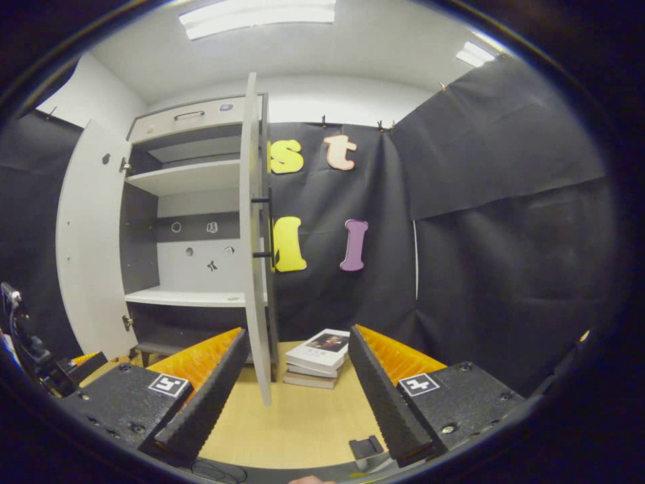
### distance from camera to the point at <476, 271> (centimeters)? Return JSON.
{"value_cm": 73.2}

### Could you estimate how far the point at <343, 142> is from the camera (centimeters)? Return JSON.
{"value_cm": 117.4}

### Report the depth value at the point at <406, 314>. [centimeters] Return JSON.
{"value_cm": 112.5}

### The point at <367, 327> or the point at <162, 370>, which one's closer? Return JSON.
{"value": "point at <162, 370>"}

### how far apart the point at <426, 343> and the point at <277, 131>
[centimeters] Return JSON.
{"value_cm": 165.2}

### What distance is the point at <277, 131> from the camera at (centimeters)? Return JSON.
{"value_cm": 113.2}

